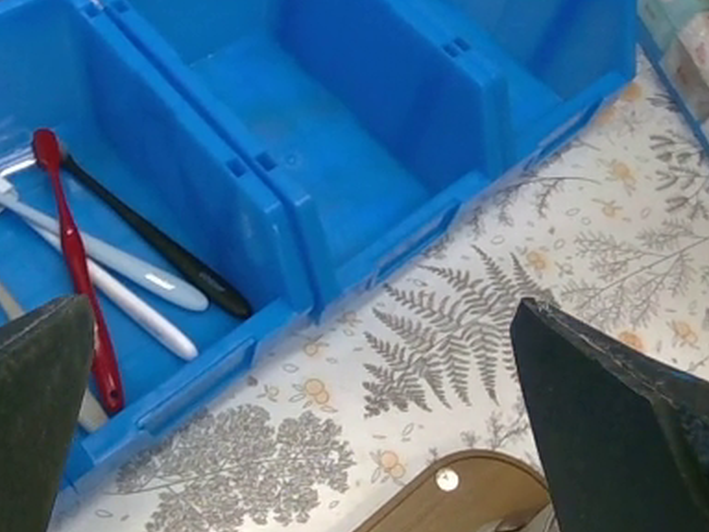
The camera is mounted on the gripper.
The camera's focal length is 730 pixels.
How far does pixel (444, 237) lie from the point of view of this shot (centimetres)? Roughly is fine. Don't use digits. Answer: Fifty centimetres.
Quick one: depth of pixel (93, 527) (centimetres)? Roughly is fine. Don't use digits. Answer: Thirty-eight centimetres.
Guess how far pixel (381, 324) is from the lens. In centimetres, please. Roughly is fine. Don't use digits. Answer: Forty-six centimetres.
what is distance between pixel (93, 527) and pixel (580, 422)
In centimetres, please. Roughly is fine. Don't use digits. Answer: Thirty-three centimetres.
